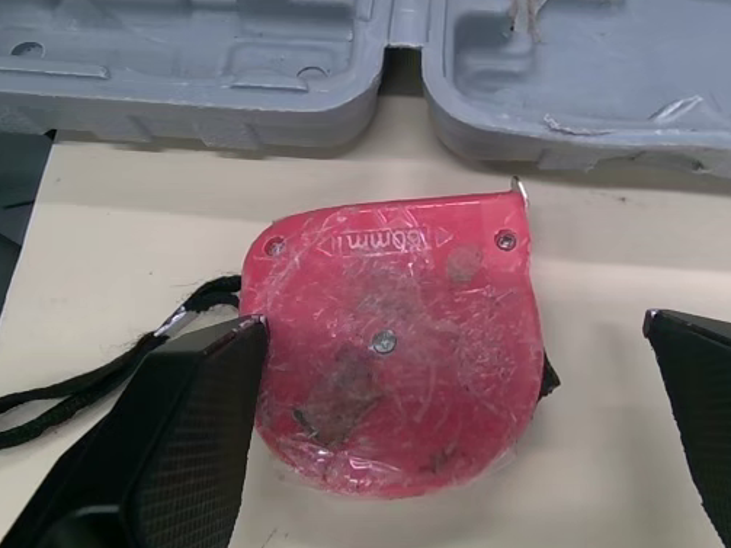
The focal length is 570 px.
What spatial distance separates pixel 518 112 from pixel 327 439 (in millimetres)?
75

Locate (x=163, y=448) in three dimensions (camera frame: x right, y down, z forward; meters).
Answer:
(-0.022, 0.019, 0.062)

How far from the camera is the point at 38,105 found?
0.13 metres

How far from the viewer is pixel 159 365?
0.07 meters

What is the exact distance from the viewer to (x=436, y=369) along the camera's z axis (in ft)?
0.33

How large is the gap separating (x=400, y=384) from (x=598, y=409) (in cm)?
4.7

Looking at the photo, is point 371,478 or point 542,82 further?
point 542,82

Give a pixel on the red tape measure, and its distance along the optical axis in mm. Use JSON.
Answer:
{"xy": [394, 348], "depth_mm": 102}

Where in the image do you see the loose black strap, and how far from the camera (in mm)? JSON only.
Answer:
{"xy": [67, 399], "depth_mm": 121}

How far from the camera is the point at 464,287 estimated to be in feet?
0.35

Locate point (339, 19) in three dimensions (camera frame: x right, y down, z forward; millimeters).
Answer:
(-7, -64, 144)

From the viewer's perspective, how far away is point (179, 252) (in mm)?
134

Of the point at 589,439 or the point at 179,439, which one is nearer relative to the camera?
the point at 179,439

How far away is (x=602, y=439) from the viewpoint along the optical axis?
0.375 feet

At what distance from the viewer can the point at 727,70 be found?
0.455 feet

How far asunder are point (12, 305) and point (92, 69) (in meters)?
0.06

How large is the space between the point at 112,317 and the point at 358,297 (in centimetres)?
6.0

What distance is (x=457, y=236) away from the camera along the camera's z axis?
0.11 meters

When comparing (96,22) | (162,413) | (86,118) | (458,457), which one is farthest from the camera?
(96,22)
